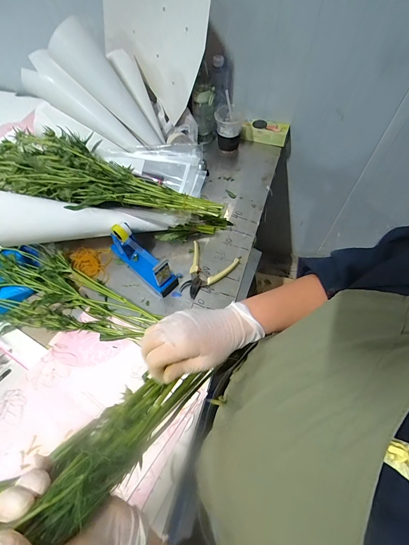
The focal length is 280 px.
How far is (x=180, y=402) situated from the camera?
32.2 cm

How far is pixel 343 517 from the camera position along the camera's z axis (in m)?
0.148

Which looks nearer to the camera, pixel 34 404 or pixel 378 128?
pixel 34 404

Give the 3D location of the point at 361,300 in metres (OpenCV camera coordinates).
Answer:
(0.141, 0.025, 0.251)

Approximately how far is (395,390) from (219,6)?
99.5 centimetres

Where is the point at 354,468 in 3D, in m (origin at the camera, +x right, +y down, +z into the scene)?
(0.082, 0.107, 0.153)

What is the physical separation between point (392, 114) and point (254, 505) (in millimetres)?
815

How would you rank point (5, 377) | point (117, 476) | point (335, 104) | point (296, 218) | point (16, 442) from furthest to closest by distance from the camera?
point (296, 218) > point (335, 104) > point (5, 377) > point (16, 442) > point (117, 476)

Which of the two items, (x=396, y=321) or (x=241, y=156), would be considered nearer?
(x=396, y=321)

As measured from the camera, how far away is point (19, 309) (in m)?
0.661

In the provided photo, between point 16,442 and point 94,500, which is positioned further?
point 16,442

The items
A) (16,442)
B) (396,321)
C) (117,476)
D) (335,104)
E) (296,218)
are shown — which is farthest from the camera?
(296,218)

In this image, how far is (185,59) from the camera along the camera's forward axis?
0.721 metres

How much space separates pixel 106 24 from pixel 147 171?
47.1cm

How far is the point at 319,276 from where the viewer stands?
38.6 centimetres

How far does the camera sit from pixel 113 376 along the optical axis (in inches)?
24.04

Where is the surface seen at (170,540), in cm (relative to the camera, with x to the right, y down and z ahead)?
(-5.7, 45.4, 47.4)

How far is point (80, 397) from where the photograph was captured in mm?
591

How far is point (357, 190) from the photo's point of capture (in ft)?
2.967

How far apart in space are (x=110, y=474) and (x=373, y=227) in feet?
3.619

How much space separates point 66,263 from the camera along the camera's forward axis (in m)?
0.715

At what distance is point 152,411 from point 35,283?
546 millimetres

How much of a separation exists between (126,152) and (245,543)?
82.9cm
